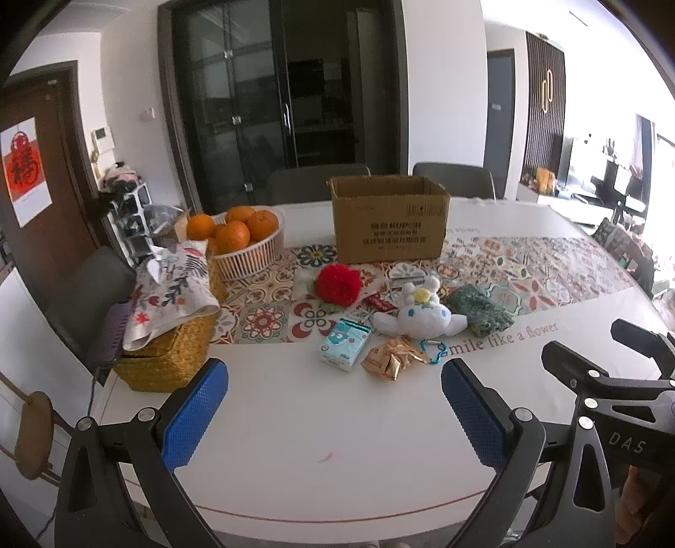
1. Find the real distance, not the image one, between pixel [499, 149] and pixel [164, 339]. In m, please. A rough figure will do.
~3.75 meters.
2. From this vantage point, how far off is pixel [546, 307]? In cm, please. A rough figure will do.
~40 centimeters.
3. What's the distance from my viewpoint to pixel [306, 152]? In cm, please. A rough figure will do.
~175 centimeters.
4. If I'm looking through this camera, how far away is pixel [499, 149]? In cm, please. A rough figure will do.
~251 centimeters.
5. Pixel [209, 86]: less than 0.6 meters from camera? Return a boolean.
False
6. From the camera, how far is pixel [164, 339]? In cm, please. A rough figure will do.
~29 centimeters.
